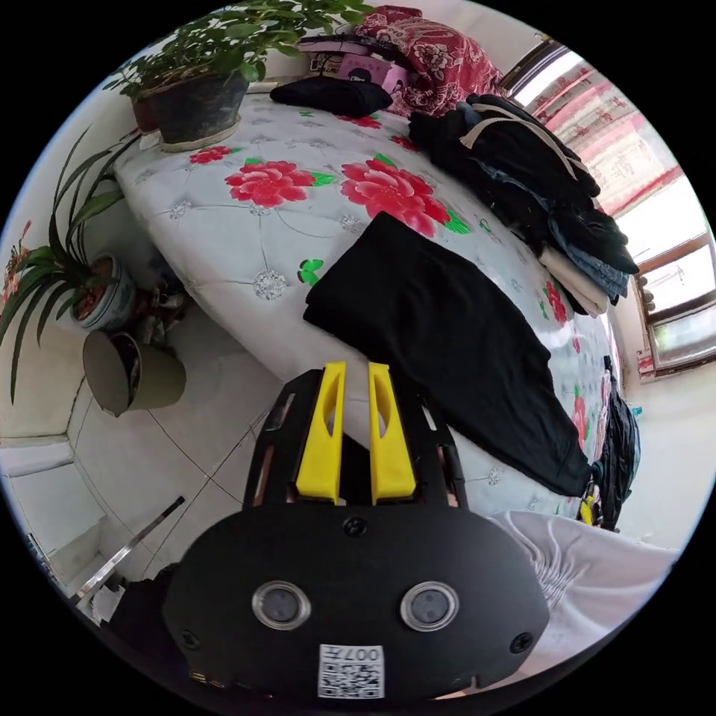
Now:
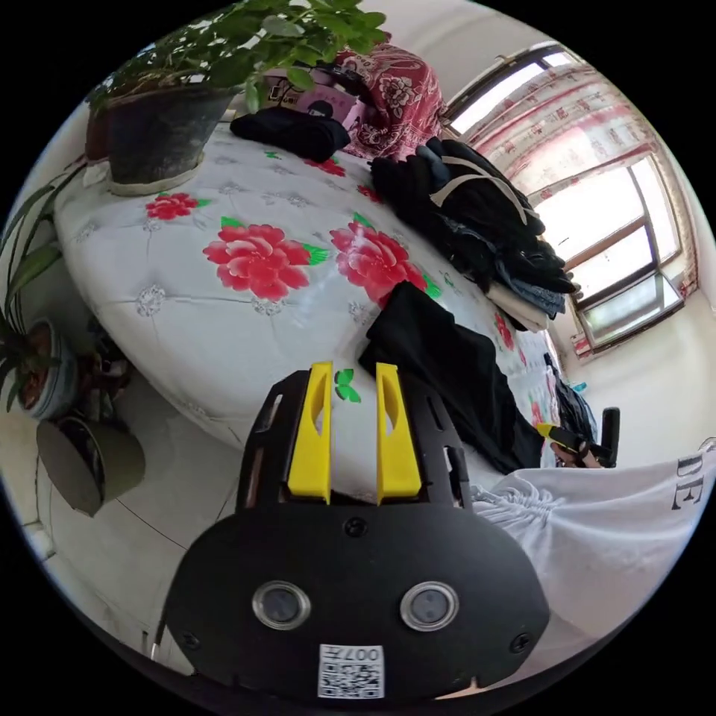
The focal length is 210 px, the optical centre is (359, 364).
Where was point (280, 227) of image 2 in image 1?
[295, 162]
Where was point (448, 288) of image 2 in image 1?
[482, 232]
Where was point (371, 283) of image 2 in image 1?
[375, 204]
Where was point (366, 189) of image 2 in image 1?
[401, 139]
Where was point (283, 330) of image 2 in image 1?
[267, 225]
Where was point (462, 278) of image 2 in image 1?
[506, 231]
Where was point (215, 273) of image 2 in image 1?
[228, 191]
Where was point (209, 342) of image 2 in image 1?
[209, 232]
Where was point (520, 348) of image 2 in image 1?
[575, 332]
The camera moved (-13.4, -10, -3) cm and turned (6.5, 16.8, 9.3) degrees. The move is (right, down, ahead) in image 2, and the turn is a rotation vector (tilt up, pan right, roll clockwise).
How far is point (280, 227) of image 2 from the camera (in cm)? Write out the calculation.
Match in image 1: (295, 162)
Lens distortion: too large to triangulate
Estimated depth ≈ 30.0 cm
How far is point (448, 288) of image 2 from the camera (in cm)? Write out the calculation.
Match in image 1: (482, 232)
Lens distortion: too large to triangulate
Estimated depth ≈ 54.9 cm
